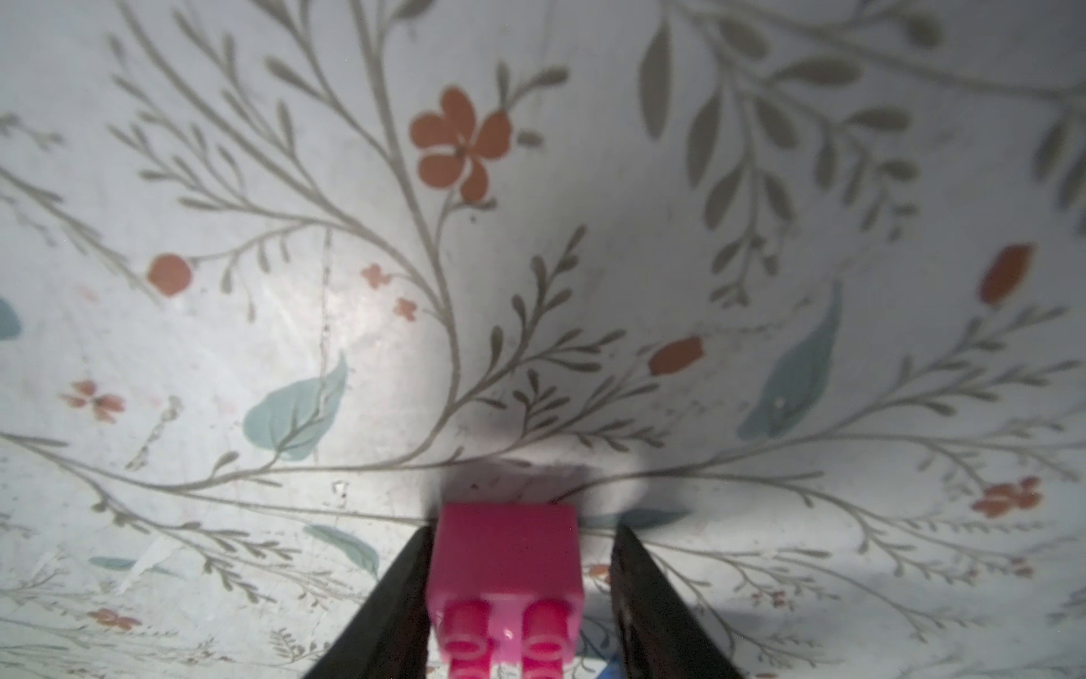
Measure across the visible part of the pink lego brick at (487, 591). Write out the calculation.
Physical size ≈ 3.1 cm
Edges: (427, 591), (583, 591)
Apparent size = 583 - 427 = 156 px
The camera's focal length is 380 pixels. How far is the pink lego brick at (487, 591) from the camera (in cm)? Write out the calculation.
Depth = focal length · physical size / apparent size = 380 · 3.1 / 156 = 7.6 cm
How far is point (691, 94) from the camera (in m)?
0.047
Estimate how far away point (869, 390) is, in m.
0.071
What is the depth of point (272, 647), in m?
0.133
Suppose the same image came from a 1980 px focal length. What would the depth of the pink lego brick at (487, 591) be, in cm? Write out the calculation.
Depth = focal length · physical size / apparent size = 1980 · 3.1 / 156 = 39.3 cm
